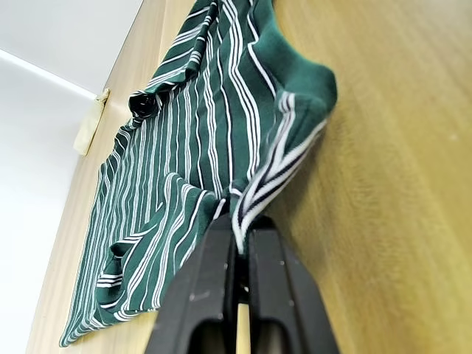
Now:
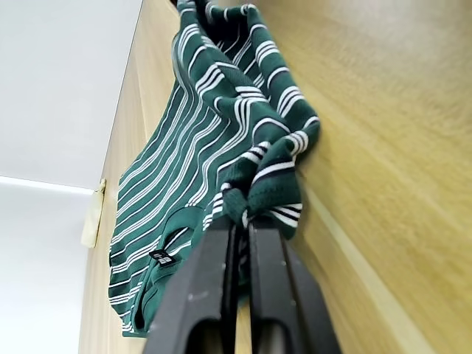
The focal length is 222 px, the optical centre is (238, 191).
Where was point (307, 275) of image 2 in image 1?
on the gripper
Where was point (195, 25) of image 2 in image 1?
out of view
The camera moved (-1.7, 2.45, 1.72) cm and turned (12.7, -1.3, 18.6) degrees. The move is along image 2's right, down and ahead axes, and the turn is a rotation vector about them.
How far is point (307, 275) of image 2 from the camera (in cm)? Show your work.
In image 1: it moves with the camera, so can't triangulate
Depth by eye ≈ 6.3 cm
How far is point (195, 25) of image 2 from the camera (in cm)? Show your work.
In image 1: out of view, so can't triangulate
Depth by eye ≈ 16.4 cm
